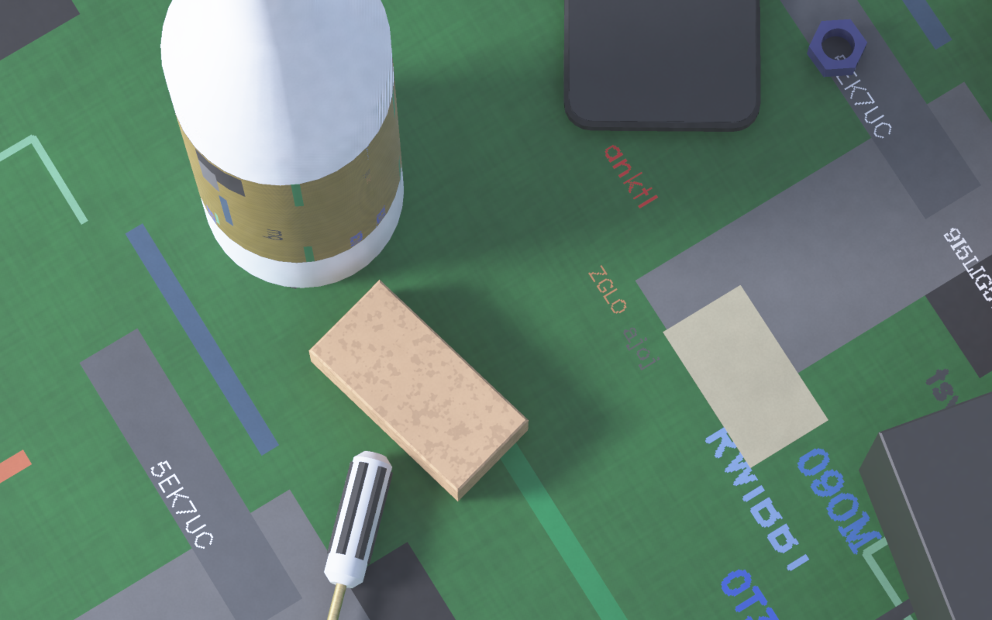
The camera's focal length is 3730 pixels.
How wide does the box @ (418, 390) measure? 0.04 m
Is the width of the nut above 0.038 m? no
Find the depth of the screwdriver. 1.37 m
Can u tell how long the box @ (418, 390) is 0.08 m
